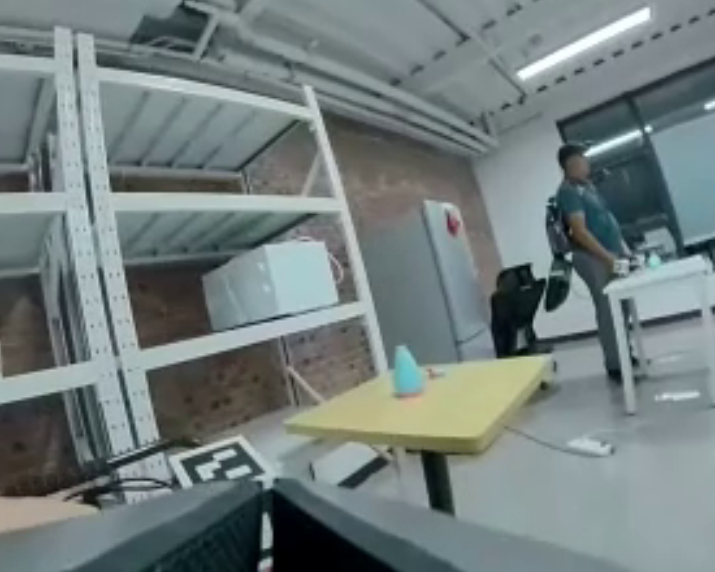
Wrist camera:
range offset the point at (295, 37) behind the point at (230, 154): 0.70 m
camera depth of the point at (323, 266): 1.46 m
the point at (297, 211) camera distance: 1.42 m
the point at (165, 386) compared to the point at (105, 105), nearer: the point at (105, 105)
